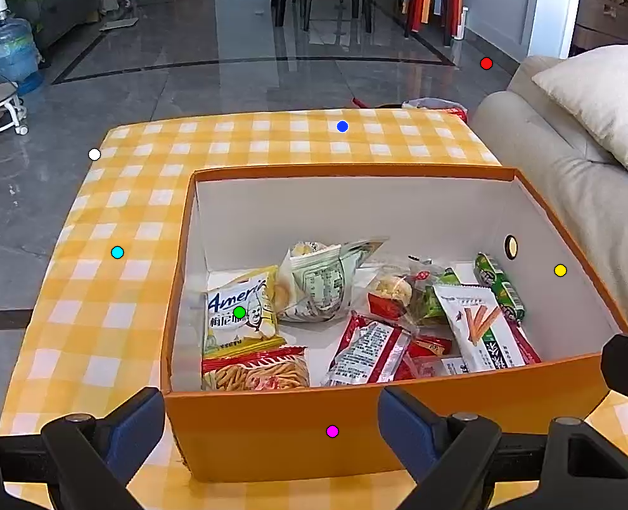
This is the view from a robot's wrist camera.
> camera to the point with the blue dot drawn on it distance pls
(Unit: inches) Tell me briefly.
Roughly 27.3 inches.
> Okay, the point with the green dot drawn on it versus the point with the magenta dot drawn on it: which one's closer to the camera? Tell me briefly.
The point with the magenta dot drawn on it, I think.
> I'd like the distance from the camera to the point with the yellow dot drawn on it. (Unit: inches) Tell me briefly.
13.7 inches, roughly.
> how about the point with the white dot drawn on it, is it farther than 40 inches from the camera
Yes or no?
yes
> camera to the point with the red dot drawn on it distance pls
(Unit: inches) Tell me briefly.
Somewhere near 94.3 inches.
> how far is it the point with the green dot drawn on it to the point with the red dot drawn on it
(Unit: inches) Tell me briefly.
Somewhere around 99.9 inches.
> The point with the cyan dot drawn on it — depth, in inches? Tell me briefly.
Roughly 18.2 inches from the viewpoint.
